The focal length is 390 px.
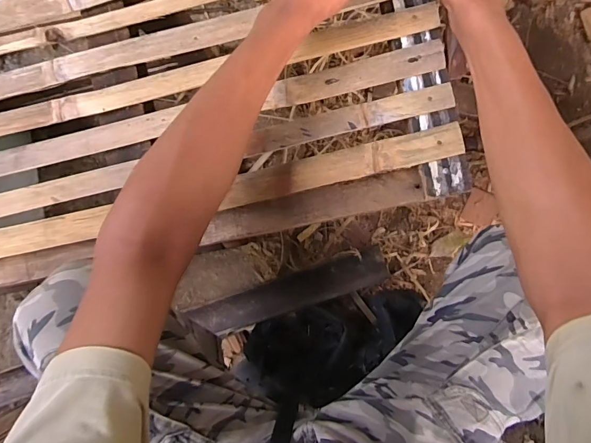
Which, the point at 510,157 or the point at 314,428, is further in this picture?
the point at 314,428

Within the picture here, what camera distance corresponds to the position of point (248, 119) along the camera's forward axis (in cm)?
35.0

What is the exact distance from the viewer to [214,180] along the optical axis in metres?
0.34

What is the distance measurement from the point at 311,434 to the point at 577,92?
2.492 feet

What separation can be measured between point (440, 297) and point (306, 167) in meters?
0.27

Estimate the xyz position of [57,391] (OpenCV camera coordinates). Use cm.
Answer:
(-14.5, 10.4, 24.6)

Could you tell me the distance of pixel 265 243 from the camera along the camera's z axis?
31.63 inches

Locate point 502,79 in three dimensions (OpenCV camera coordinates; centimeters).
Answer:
(17.6, -12.1, 32.8)

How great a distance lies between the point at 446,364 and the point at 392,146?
280 millimetres

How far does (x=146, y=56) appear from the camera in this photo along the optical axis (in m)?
0.46

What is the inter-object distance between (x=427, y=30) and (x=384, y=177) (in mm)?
159

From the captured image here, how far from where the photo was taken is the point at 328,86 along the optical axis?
426 mm

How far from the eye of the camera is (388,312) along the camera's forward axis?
67.3cm

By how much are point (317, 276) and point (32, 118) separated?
1.692ft

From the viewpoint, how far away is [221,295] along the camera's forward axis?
0.83m

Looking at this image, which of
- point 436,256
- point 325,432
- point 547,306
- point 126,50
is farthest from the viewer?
point 436,256

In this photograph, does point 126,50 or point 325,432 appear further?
point 325,432

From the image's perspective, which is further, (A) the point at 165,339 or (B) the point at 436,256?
(B) the point at 436,256

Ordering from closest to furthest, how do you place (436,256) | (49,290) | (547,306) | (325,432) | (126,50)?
(547,306)
(49,290)
(126,50)
(325,432)
(436,256)

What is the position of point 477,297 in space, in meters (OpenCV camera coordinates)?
(0.230, 0.096, 0.487)

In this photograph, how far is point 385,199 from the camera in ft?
1.42

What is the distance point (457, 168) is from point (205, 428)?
1.336 feet

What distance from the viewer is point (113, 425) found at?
0.779ft
